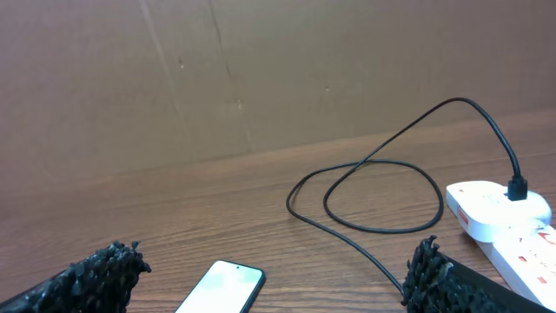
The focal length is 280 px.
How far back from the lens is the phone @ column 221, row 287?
320 millimetres
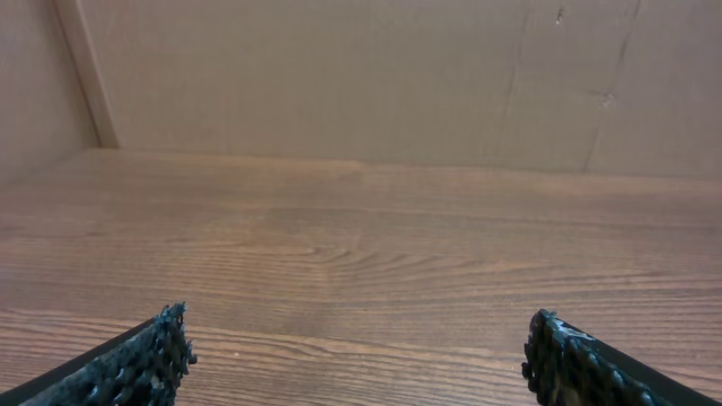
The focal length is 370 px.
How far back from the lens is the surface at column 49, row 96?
586 millimetres
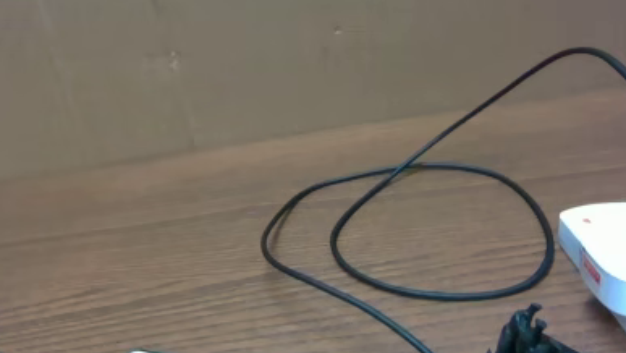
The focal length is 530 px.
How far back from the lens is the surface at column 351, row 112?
634 millimetres
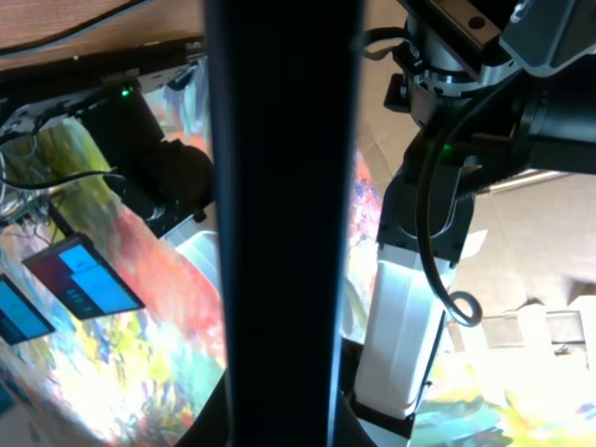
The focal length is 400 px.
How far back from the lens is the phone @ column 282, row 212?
47 millimetres
